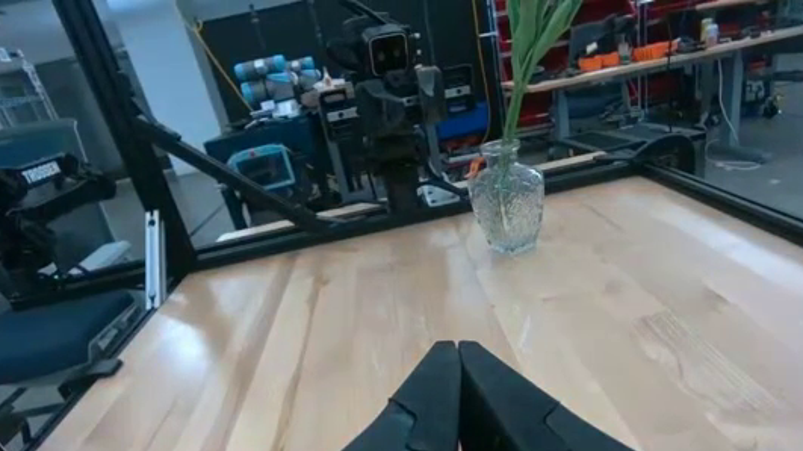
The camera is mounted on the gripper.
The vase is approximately 8.4 centimetres in width.
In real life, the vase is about 13.0 centimetres long.
